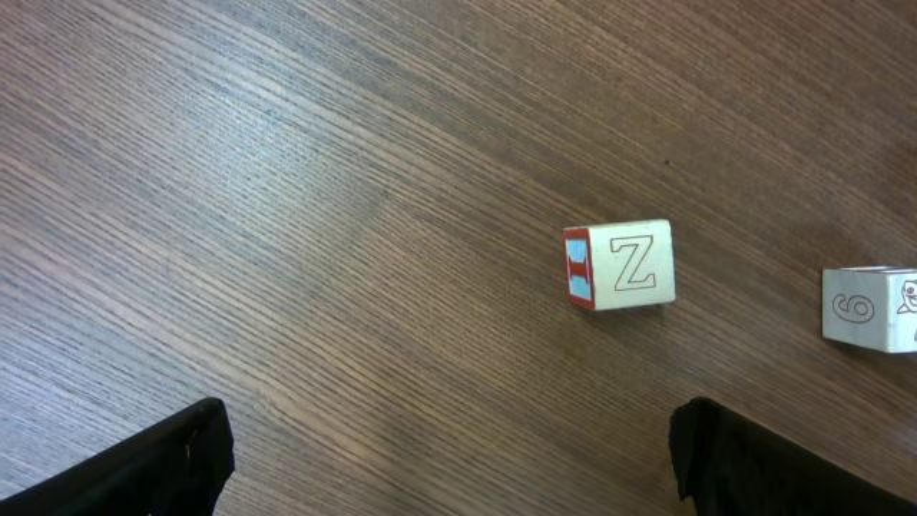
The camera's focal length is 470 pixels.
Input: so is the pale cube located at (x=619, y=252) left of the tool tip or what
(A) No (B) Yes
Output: A
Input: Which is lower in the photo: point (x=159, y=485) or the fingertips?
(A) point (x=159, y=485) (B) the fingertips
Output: A
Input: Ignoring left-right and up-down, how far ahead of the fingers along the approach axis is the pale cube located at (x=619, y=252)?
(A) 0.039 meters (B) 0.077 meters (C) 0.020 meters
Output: B
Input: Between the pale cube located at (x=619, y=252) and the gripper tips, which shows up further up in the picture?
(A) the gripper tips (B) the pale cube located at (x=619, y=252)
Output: B
